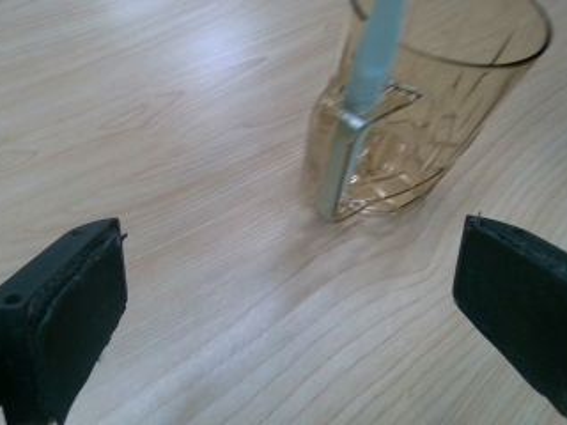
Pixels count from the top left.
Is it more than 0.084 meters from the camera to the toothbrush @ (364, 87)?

Yes

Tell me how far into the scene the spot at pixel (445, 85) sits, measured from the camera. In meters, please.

Roughly 0.142 meters from the viewpoint.

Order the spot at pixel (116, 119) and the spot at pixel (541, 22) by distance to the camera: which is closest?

The spot at pixel (541, 22), I think.

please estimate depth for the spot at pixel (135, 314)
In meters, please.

That's 0.174 meters.

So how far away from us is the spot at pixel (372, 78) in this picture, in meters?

The camera is 0.125 meters from the spot at pixel (372, 78).

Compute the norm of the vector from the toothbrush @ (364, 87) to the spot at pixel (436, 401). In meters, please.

That's roughly 0.135 meters.

